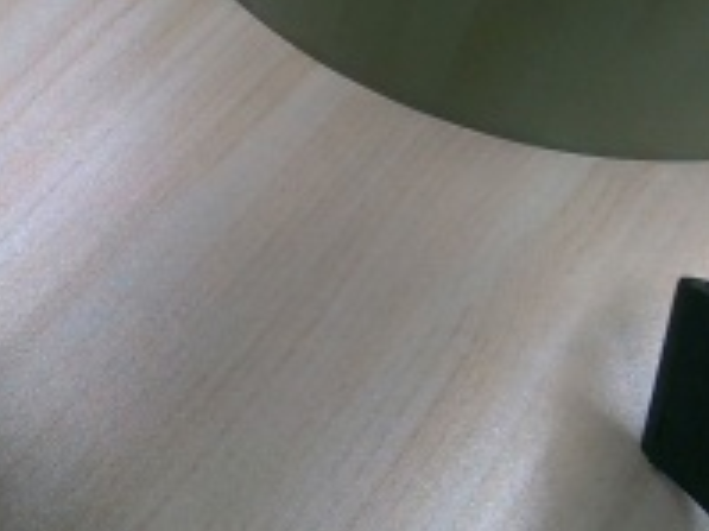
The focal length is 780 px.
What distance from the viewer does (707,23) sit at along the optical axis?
0.098 metres

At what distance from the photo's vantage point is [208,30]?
0.405ft

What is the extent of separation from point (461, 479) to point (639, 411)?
2.6 centimetres

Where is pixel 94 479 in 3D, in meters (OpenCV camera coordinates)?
(-0.032, 0.026, 0.091)

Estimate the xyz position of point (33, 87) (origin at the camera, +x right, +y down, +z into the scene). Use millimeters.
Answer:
(-50, -28, 113)

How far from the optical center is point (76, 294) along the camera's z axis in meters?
0.100

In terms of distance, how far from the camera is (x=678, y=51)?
103 millimetres

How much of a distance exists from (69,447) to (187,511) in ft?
0.054

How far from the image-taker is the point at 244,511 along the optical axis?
9.3 centimetres

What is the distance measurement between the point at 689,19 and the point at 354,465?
6.6 cm

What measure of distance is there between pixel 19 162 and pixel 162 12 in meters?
0.036

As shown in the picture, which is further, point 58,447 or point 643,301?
point 643,301

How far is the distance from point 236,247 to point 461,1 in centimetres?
4.3

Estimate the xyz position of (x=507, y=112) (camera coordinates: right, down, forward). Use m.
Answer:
(0.021, -0.022, 0.117)

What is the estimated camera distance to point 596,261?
116mm

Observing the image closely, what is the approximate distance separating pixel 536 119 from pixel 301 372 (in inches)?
1.98

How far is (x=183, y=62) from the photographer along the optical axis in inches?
4.72

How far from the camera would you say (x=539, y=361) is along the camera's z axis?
0.355ft

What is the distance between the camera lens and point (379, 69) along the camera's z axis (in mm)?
118
